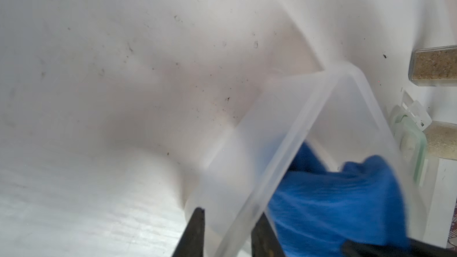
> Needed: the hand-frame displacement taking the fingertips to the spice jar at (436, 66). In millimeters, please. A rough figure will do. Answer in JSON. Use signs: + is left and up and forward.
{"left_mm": -319, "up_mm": 3, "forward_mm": 224}
